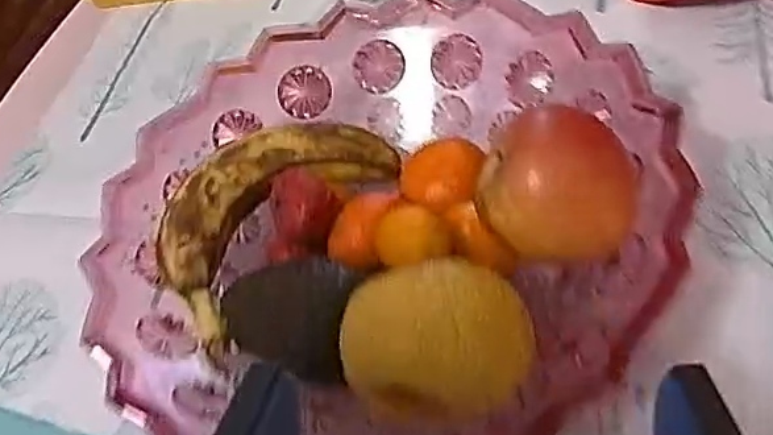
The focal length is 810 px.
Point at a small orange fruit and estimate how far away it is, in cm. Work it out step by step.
Location: (461, 218)
Edge pixels: (449, 209), (506, 276)
Span in the image = √((506 - 449)² + (276 - 209)²) = 88 px
Real span ≈ 3.9 cm
Distance = focal length · real span / span in the image = 810 · 3.9 / 88 = 35.9 cm
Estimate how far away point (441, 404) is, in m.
0.270
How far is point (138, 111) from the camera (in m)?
0.520
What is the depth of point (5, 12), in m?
1.324
